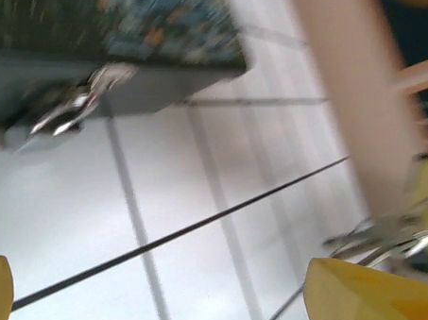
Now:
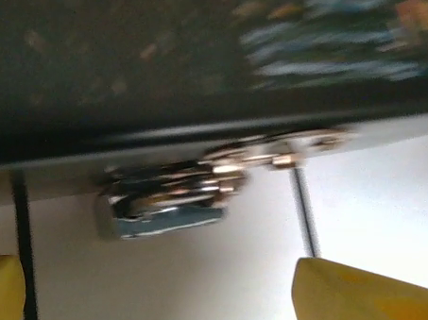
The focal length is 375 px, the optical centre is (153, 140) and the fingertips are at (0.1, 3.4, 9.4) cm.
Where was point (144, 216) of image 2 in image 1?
[38, 132]
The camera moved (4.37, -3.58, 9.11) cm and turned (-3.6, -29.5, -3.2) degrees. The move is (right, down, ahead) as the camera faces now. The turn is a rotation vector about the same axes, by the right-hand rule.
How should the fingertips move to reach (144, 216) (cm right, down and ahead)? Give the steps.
Match in image 1: (38, 132)
Lens distortion: small
With the camera's turn undone = (38, 132) rotated by (3.6, 29.5, 3.2) degrees = (237, 107)
Disparity in y = 107 - 216 = -109 px
Pixels from centre = 107 - 140 = -33 px
Depth = (focal length * move down - pixels from centre * move ahead) / disparity = (375 * (-3.58) - (-33) * 9.11) / (-109) = (-1342.5 - (-300.63)) / (-109) = -1041.87 / (-109) = 9.6 cm
Right of the camera = (x - centre x) * depth / focal length = (144 - 153) * 9.6 / 375 = -0.2 cm
Down from the camera = (y - centre y) * depth / focal length = (216 - 140) * 9.6 / 375 = 1.9 cm
From the fingertips = (right, down, depth) - fingertips = (-0.2, 1.9, 9.6) - (0.1, 3.4, 9.4) = (-0.3, -1.5, 0.2) cm
If I closed now, would that point be between the fingertips? maybe
